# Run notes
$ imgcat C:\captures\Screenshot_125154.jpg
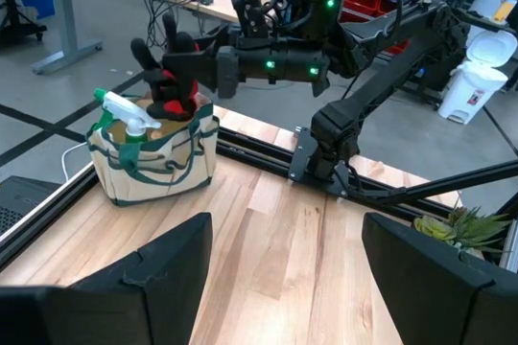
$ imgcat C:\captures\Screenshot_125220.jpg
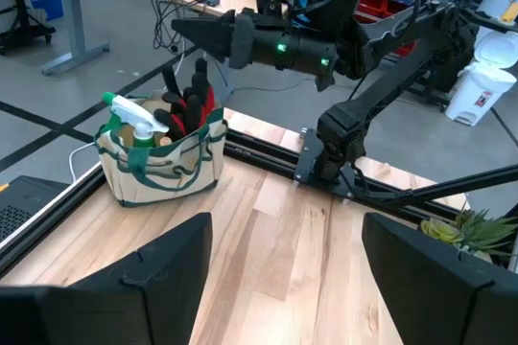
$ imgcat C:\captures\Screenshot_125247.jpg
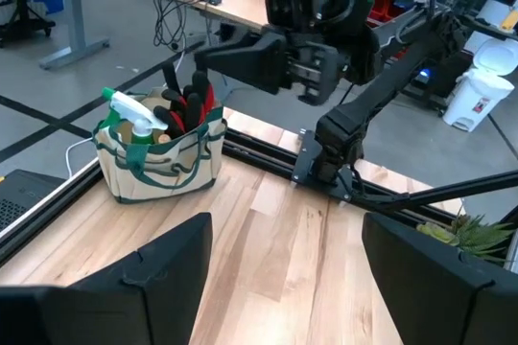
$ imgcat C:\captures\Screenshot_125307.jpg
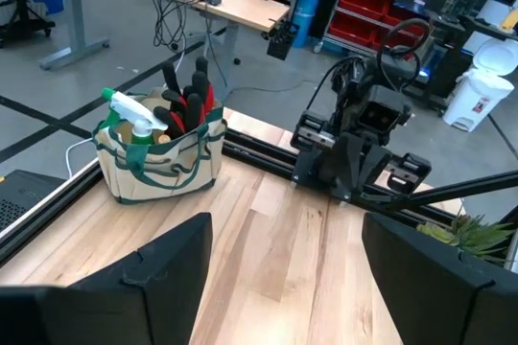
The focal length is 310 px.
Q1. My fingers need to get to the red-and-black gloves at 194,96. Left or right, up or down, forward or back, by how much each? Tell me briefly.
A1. Looks like 10.8 cm left, 1.1 cm up and 35.4 cm forward.

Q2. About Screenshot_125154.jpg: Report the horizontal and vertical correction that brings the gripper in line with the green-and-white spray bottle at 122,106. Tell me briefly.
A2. Approximately 20.0 cm left and 0.0 cm up.

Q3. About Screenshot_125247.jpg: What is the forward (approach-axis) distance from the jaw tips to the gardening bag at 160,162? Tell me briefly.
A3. 31.6 cm or so.

